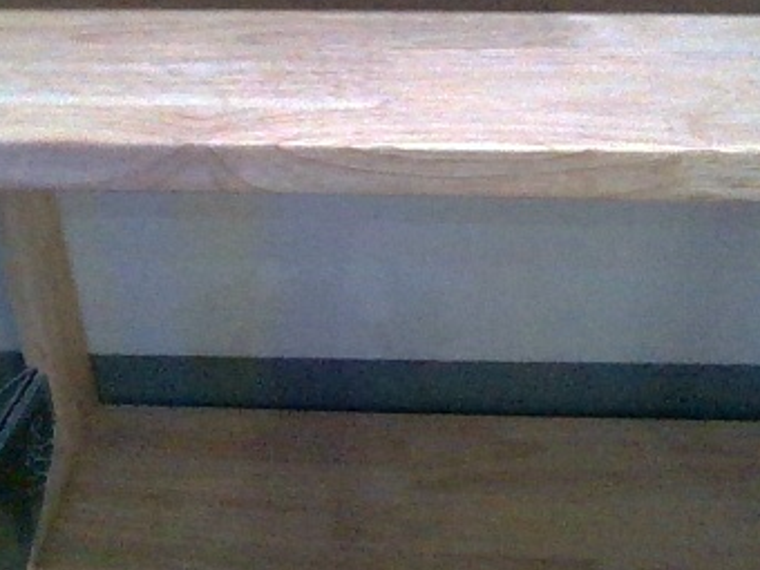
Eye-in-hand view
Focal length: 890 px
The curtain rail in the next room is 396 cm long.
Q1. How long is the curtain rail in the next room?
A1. 396 cm

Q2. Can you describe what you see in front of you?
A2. I see a piece of furniture with a pale, brightly lit upper board and a darker, shaded lower board, joined by an upright at the left. Behind it is a plain greyish surface with a dark band along the bottom. Some thin, light-coloured strands show at the lower left edge.

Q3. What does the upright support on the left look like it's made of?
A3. Wood

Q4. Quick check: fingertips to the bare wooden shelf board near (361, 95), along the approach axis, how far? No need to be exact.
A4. 180 mm

